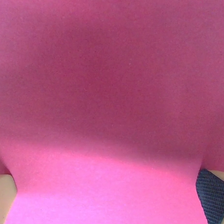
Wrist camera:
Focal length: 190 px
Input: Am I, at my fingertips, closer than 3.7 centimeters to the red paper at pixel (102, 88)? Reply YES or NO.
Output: NO
